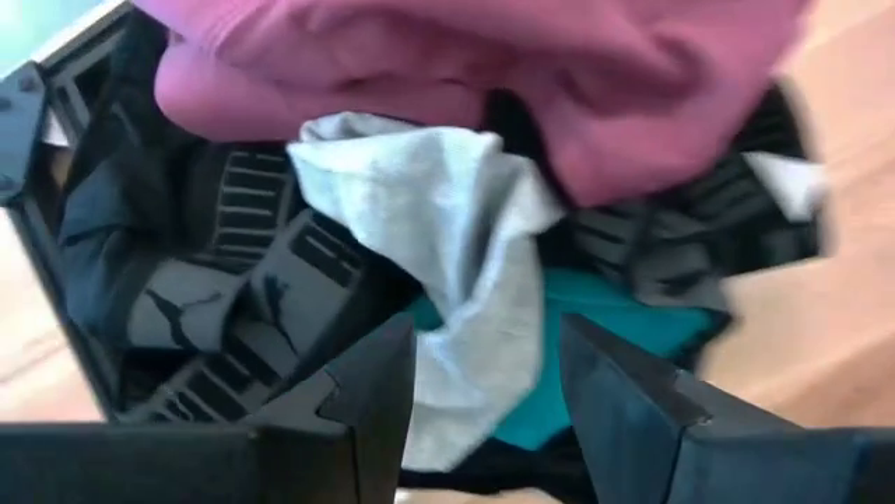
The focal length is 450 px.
Input: How far forward of the tool tip is the cloth seen at (638, 76), along the tool axis? Roughly is fine.
Output: Something like 3 centimetres.
Input: How far should the hand move laterally to line up with the cloth seen at (638, 76)? Roughly is fine.
Output: From here, 4 centimetres to the right.
